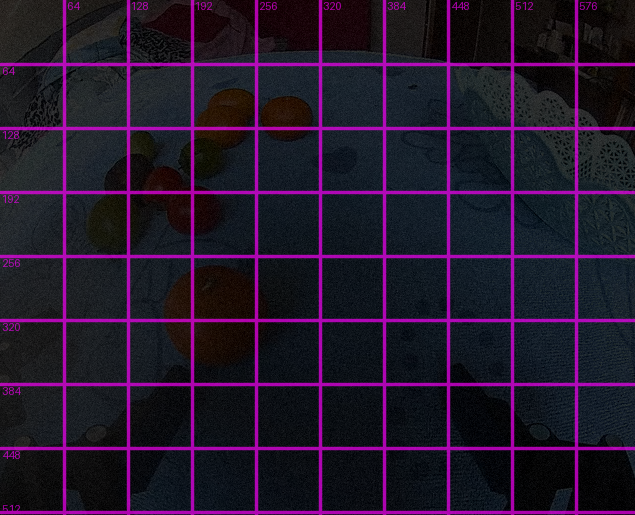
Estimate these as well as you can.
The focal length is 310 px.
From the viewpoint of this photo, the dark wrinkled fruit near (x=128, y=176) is 17 cm away.
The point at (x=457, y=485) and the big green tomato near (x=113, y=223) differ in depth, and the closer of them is the point at (x=457, y=485).
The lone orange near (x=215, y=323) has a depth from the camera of 10 cm.
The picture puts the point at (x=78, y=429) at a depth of 9 cm.
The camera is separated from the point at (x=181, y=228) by 15 cm.
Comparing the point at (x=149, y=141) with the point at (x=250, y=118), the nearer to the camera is the point at (x=149, y=141).
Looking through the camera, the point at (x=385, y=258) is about 15 cm away.
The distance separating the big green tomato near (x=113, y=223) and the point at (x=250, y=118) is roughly 16 cm.
